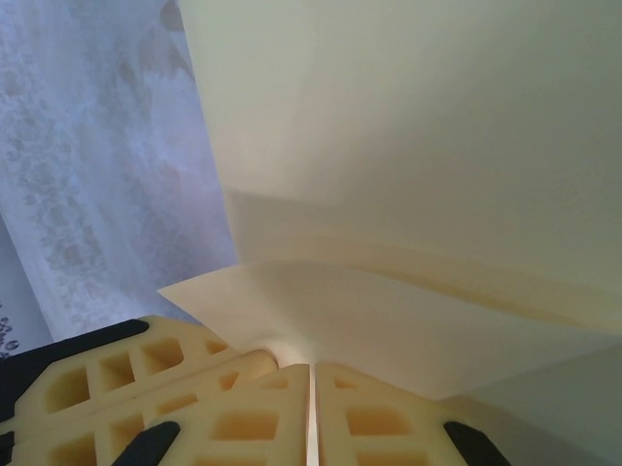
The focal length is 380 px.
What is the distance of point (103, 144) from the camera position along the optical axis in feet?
0.515

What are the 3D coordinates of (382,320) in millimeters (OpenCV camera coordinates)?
(14, 17, 77)

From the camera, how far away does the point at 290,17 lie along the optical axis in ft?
0.237

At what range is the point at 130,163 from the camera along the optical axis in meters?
0.145

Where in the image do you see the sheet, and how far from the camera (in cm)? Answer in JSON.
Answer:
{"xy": [408, 175], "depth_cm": 6.6}

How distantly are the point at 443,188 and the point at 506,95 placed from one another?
16mm

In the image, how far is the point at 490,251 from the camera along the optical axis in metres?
0.060

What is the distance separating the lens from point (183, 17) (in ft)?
0.310

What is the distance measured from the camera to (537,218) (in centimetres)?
5.4

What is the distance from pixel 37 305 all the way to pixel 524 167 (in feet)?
1.976

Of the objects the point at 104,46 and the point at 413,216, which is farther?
the point at 104,46

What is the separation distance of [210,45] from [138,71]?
41 millimetres

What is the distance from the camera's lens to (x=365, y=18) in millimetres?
62

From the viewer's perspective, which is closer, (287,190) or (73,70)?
(287,190)

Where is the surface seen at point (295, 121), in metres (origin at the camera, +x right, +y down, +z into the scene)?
(-0.003, -0.024, 0.080)

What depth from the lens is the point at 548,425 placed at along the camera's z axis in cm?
6.2

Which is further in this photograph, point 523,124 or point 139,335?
point 139,335

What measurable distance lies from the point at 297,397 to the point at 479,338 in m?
0.035
